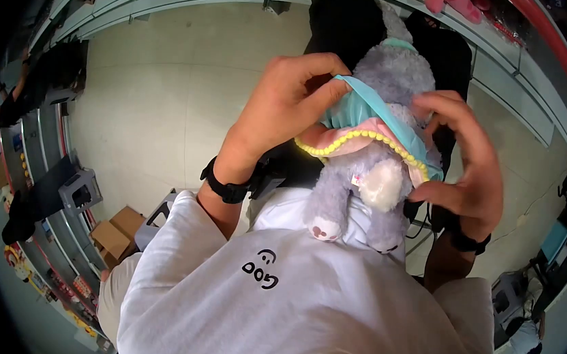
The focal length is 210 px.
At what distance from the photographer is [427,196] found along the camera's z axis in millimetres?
141

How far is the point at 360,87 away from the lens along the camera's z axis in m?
0.169

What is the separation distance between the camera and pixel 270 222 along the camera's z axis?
355 mm

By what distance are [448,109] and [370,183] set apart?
0.375 feet

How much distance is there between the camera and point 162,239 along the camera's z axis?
0.207 metres

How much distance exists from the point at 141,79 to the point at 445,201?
4.596ft

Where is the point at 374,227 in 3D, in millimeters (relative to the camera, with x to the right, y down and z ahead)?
(136, 76, 288)

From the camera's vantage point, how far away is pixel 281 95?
0.165 m

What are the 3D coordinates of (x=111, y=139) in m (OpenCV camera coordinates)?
(-1.263, -0.269, 1.125)

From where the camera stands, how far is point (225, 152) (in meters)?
0.222

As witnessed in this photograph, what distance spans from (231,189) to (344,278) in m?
0.174

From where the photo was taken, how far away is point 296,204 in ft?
1.087

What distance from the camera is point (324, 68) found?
6.40 inches

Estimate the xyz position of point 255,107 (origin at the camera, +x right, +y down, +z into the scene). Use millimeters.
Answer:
(-26, -64, 184)

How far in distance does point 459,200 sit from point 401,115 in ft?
0.446

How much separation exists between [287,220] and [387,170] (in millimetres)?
185

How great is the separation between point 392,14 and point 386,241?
1.223 ft

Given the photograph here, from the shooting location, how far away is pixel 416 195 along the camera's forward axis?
145 mm
